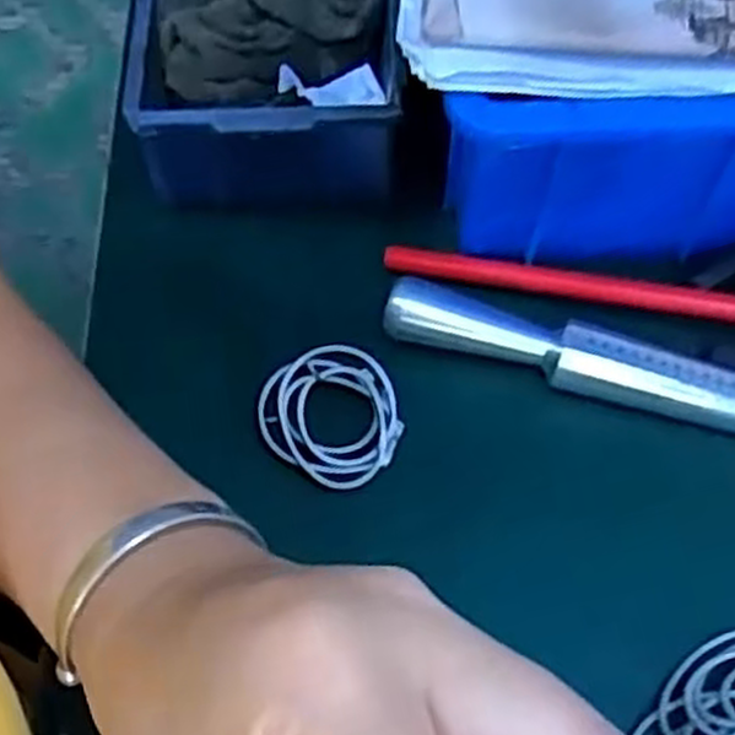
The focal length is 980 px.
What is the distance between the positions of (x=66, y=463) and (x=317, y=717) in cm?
10.4

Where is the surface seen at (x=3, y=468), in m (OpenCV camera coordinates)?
(-0.085, 0.023, 0.222)

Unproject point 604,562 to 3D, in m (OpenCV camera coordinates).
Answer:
(0.086, 0.072, 0.358)

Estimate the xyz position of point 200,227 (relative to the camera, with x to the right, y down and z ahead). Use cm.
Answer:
(-6.4, -5.3, 38.0)

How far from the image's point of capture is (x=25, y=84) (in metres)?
1.364

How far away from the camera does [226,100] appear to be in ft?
1.111

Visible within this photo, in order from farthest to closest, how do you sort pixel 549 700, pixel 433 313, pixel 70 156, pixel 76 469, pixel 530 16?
pixel 70 156 > pixel 433 313 > pixel 530 16 > pixel 76 469 > pixel 549 700

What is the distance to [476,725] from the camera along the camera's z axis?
0.513ft

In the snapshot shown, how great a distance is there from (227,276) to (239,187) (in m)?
0.033

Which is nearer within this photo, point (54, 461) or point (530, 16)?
point (54, 461)

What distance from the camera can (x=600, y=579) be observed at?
0.358 metres

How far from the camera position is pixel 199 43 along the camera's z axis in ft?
1.109

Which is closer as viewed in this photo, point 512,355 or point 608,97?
point 608,97

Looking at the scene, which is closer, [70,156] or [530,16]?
[530,16]

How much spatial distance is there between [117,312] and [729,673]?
0.240m

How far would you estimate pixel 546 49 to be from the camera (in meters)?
0.295

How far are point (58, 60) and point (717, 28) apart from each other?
1.286 m

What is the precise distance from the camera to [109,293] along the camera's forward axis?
0.366m

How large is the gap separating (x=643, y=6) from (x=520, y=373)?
0.120 meters

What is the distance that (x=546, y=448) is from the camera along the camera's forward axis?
358mm

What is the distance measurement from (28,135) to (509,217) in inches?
44.05

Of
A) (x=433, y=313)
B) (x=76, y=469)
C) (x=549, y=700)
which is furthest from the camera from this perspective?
(x=433, y=313)

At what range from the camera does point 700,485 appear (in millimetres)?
345
